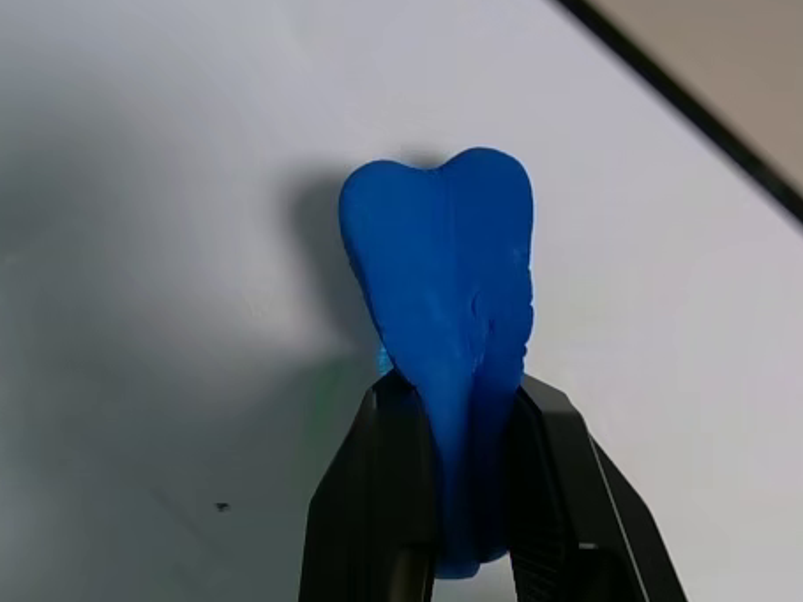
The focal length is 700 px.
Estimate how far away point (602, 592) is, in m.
0.087
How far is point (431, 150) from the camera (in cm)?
16.6
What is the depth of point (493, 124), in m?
0.167
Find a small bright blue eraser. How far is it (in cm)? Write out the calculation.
Pixel: (442, 304)
Edge pixels: (431, 168), (482, 562)
Size in the image = sqrt((482 - 431)^2 + (562 - 168)^2) = 397 px
Actual size ≈ 6.8 cm
Distance = focal length * actual size / size in the image = 700 * 6.8 / 397 = 12.0 cm
